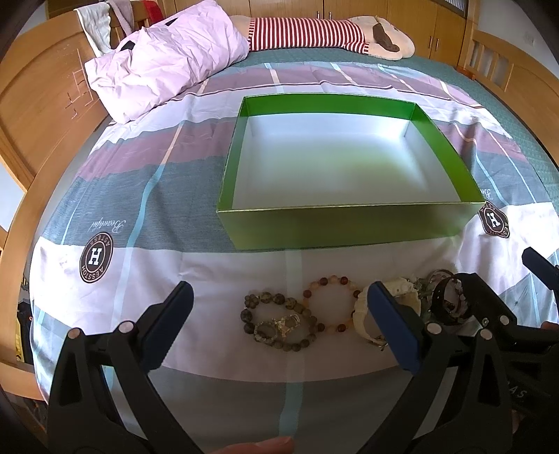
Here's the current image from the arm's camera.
far object the spot at pixel (180, 380) vs the spot at pixel (284, 150) = The spot at pixel (284, 150)
closer: the spot at pixel (332, 185) or the spot at pixel (251, 50) = The spot at pixel (332, 185)
depth of the spot at pixel (415, 122) = 0.27 m
the spot at pixel (180, 380) ↔ the spot at pixel (251, 50) distance = 1.05 m
the spot at pixel (313, 162) camera distance = 0.29 m
the spot at pixel (258, 147) distance from viewpoint = 0.31 m
